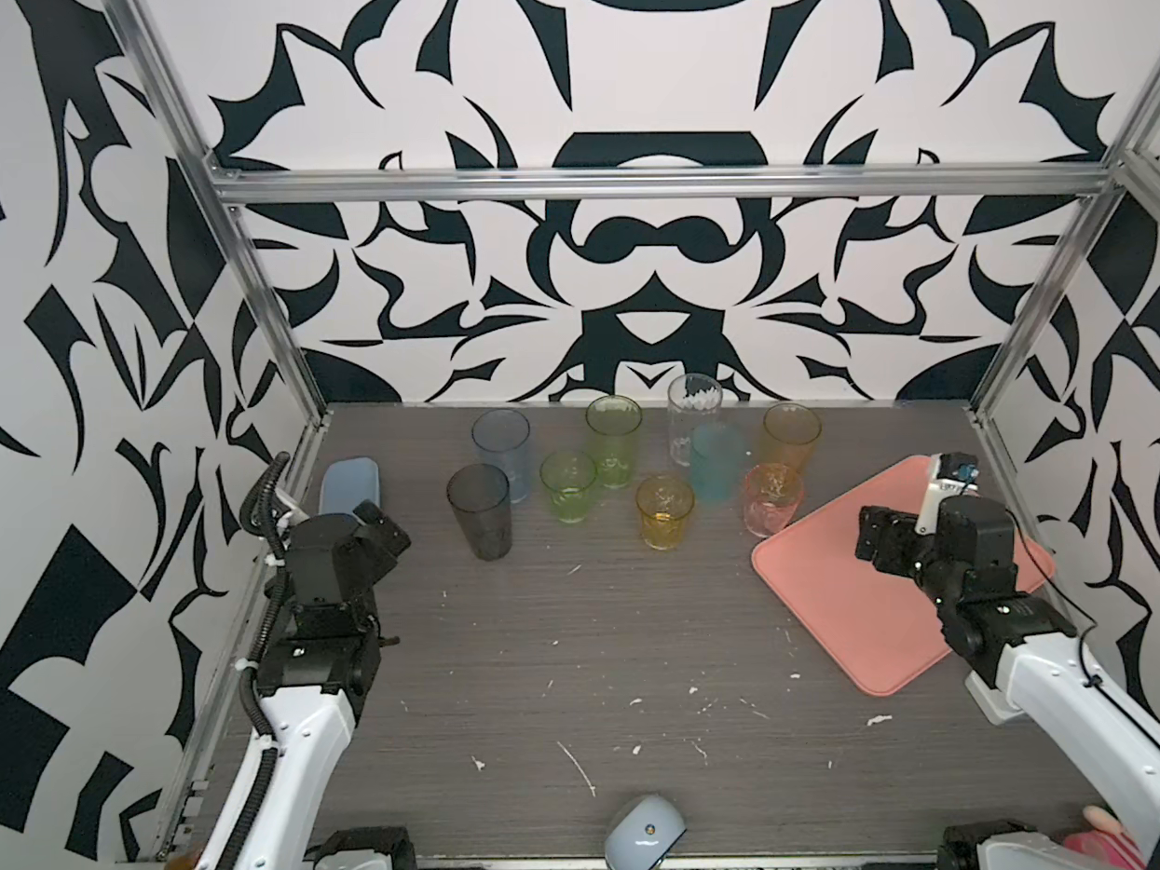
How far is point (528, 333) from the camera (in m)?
1.182
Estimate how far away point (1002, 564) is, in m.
0.639
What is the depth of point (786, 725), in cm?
88.9
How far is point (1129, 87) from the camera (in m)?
0.891
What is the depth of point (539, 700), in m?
0.907
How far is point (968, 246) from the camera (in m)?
1.062
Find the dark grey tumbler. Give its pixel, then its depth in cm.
(479, 493), 95.4 cm
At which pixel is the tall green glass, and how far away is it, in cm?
(613, 421), 103.9 cm
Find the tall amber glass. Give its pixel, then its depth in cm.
(791, 431), 102.3 cm
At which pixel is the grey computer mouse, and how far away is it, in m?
(647, 829), 0.714 m
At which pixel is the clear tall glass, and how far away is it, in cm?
(696, 402), 113.7 cm
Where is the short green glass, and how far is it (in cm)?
(560, 471), 105.2 cm
